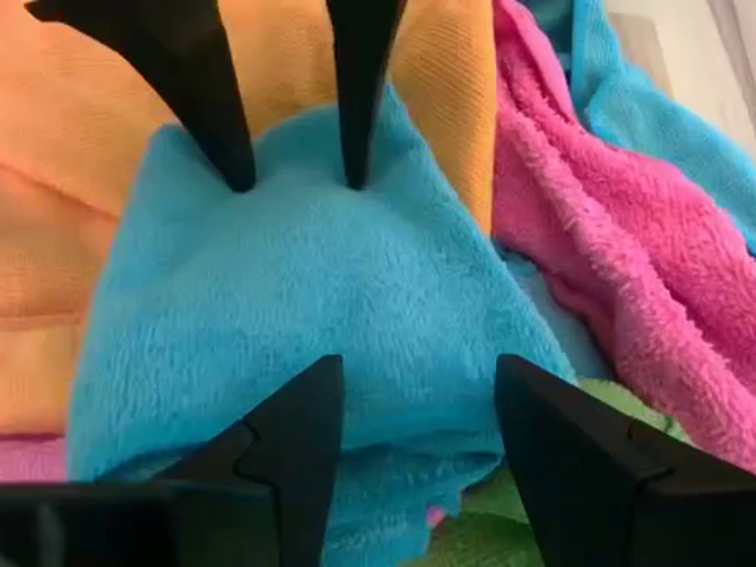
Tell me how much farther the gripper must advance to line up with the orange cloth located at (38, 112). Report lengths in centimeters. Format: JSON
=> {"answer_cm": 10.6}
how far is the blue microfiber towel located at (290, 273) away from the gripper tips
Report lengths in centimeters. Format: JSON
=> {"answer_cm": 4.1}
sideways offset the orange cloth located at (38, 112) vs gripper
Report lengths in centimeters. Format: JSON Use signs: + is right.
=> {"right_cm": -13.9}
